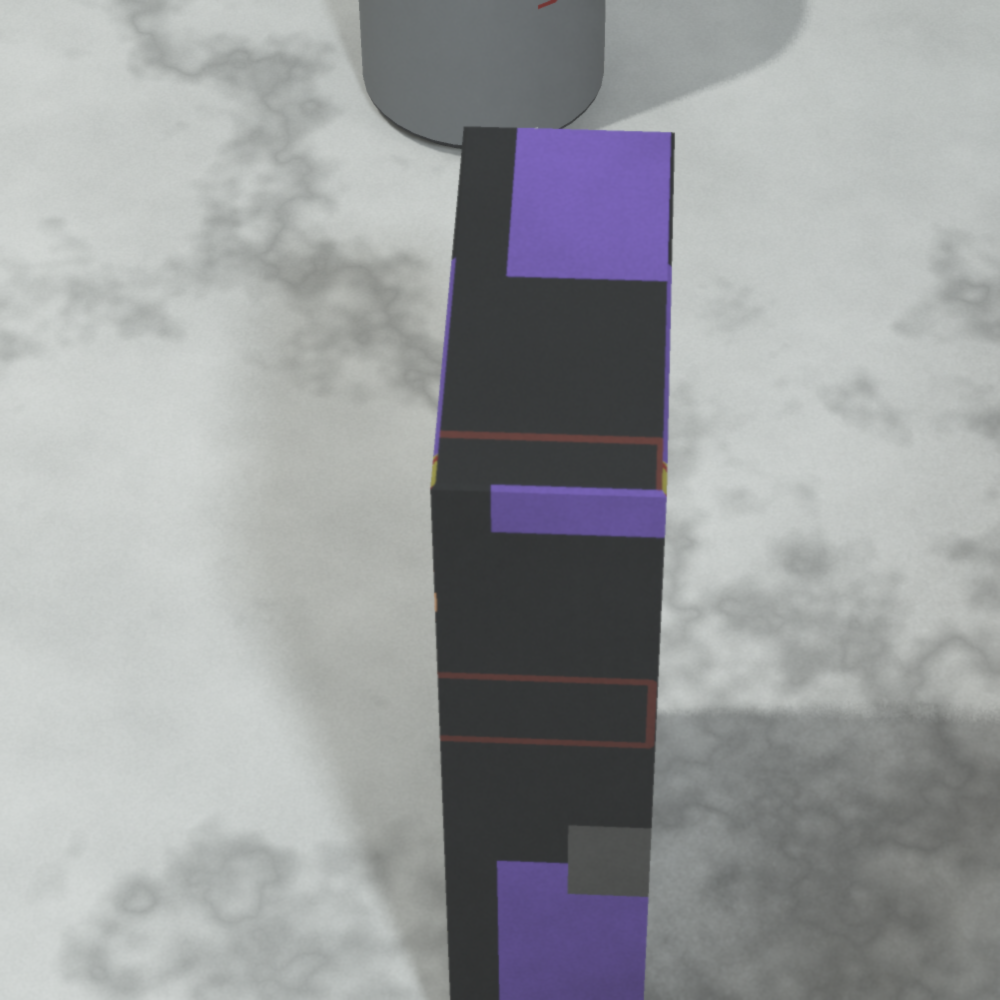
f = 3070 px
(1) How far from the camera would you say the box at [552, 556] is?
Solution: about 515 millimetres
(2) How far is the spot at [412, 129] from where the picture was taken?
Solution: about 820 millimetres
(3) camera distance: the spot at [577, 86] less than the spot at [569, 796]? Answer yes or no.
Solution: no
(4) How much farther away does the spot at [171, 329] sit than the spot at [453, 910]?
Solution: about 185 millimetres
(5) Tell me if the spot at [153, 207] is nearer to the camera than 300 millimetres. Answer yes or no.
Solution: no
